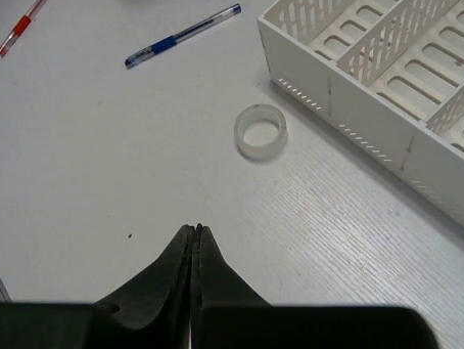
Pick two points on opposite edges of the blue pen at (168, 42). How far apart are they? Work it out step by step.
True span ≈ 15.0 cm
Opposite edges: (126, 64), (240, 6)
Span in pixels = √((240 - 126)² + (64 - 6)²) = 128 px
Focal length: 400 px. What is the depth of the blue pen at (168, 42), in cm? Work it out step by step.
Distance = focal length · true span / span in pixels = 400 · 15.0 / 128 = 46.9 cm
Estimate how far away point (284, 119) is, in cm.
39.2
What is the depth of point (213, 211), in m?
0.39
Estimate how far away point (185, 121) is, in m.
0.43
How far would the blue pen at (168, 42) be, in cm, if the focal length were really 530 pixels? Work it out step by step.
Distance = focal length · true span / span in pixels = 530 · 15.0 / 128 = 62.1 cm
